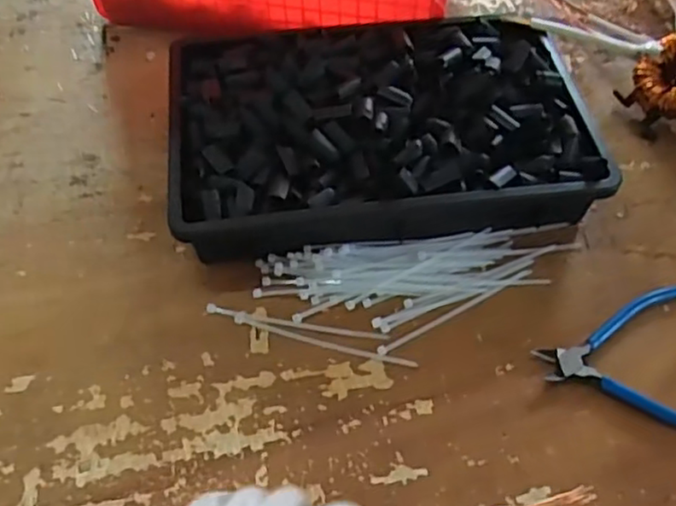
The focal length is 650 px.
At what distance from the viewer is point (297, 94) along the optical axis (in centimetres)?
58.0

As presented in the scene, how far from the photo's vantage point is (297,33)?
629 millimetres

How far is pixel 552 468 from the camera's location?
45.0 centimetres

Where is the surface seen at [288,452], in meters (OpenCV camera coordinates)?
(-0.035, 0.142, 0.457)

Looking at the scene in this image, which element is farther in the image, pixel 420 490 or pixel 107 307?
pixel 107 307

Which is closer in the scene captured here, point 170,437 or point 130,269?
point 170,437

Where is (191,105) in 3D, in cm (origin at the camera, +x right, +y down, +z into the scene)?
(-12.6, -12.7, 56.6)

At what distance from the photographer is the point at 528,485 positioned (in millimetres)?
444

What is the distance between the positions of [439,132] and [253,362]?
24.8cm

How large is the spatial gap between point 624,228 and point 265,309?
0.327m

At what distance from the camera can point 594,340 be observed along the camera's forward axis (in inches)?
19.68

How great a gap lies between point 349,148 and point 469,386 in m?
0.222

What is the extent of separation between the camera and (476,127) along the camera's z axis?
22.03 inches

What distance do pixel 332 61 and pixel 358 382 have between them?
0.976 ft

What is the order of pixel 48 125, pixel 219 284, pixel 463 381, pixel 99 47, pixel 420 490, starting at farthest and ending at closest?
pixel 99 47 → pixel 48 125 → pixel 219 284 → pixel 463 381 → pixel 420 490

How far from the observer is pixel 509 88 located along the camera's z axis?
0.599 m

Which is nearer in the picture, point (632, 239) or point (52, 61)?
point (632, 239)

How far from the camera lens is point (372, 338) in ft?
1.664

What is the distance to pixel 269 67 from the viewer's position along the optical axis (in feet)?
1.972

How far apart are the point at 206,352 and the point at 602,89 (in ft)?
1.626

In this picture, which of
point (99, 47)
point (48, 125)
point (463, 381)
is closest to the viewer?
point (463, 381)

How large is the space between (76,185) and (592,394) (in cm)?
48.2

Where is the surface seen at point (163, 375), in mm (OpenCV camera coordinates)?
(-132, 93, 491)
